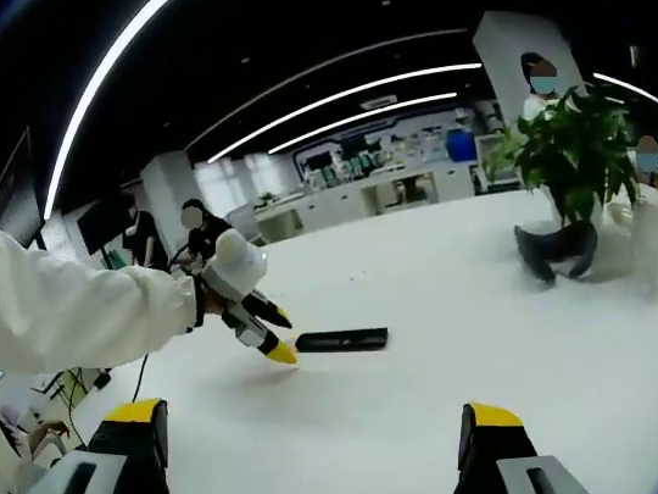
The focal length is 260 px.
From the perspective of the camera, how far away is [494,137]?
1833 mm

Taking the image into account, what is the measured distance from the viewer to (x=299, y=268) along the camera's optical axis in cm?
78.2

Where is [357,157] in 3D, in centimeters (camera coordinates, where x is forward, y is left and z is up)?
(464.3, -55.0, 168.9)

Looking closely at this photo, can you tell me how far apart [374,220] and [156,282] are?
0.901m

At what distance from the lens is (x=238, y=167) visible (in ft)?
16.007

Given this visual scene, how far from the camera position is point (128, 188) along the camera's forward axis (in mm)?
3291

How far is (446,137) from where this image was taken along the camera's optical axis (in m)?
2.471

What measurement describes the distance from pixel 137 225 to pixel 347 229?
2.164 metres

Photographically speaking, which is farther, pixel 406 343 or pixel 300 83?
pixel 300 83

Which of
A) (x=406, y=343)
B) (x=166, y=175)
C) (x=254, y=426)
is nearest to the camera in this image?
(x=254, y=426)

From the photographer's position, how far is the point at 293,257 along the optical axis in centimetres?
91.9

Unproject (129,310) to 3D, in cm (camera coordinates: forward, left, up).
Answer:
(20.5, 20.9, -6.0)

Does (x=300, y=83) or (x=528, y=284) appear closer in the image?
(x=528, y=284)

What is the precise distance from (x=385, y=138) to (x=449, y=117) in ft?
4.496

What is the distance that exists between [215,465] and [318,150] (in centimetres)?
531.3

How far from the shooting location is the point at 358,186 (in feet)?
8.275

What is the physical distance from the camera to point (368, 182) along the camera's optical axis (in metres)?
2.555
